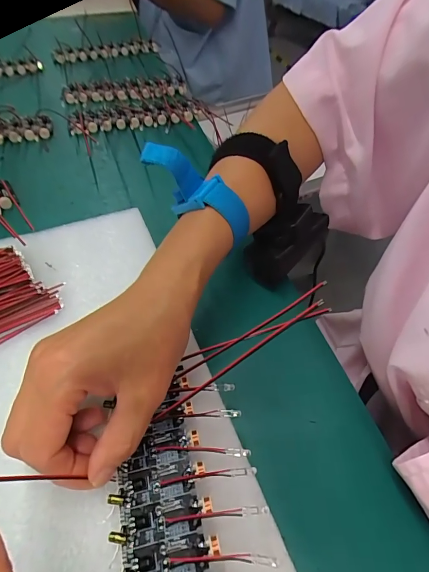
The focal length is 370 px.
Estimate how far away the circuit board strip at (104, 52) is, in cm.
55.6
